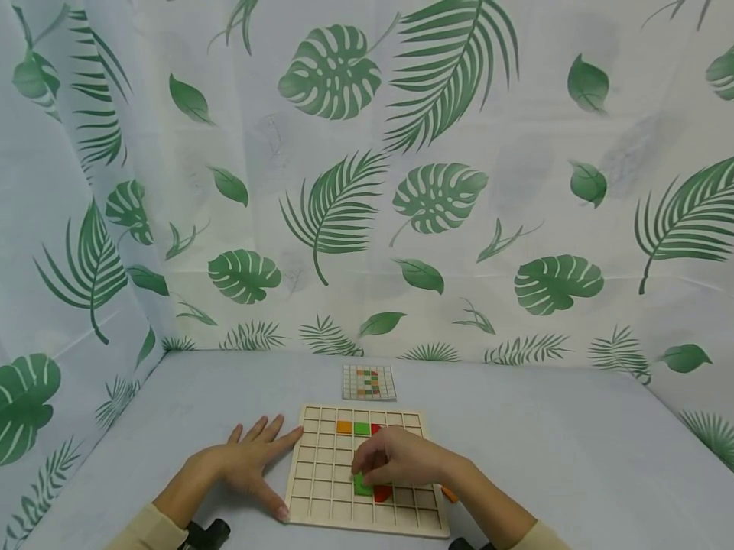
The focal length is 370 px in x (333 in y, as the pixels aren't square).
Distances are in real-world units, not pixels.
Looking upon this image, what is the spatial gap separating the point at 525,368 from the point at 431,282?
329mm

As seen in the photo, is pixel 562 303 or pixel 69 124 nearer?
pixel 69 124

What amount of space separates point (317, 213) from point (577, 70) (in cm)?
43.5

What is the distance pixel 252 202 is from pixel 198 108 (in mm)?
186

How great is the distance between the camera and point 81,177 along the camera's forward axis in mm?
395

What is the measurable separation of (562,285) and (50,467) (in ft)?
2.874

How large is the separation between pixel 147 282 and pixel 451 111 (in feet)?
1.995

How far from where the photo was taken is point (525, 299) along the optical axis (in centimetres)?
74.9

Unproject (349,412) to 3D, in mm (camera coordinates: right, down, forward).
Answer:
(-33, 281, 680)

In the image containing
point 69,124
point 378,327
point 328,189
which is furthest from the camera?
point 378,327

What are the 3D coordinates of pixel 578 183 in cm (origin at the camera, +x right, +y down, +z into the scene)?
(32.6, -16.0, 63.3)

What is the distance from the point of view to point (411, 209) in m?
0.645

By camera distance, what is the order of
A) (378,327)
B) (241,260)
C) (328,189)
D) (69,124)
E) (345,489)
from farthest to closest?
(378,327)
(241,260)
(328,189)
(345,489)
(69,124)

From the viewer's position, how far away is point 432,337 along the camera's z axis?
816 mm

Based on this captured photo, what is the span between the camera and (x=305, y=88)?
0.542 m

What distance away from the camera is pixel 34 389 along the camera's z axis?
0.389m

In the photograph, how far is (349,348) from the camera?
0.840 metres

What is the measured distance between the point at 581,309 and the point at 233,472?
0.692 m

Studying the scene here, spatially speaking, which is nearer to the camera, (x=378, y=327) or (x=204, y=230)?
(x=204, y=230)

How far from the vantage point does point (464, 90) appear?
0.563 meters

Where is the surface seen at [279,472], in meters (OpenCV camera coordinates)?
(-0.136, 0.339, 0.558)

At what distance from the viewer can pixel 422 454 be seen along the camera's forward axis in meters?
0.492
